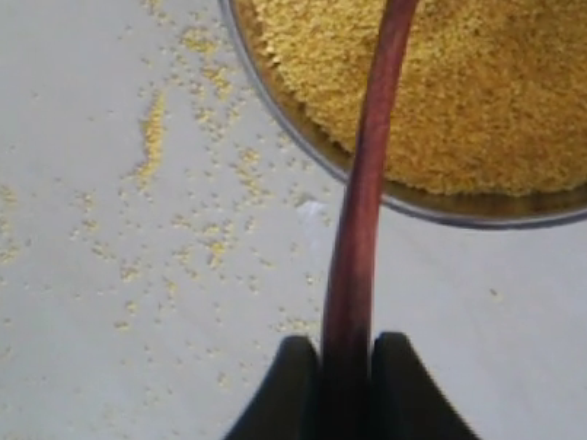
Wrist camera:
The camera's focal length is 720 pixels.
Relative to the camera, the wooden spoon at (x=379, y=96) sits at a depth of 12.2 centimeters.
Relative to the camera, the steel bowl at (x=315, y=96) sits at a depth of 18.2 centimeters.
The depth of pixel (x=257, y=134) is 25.9 centimeters.
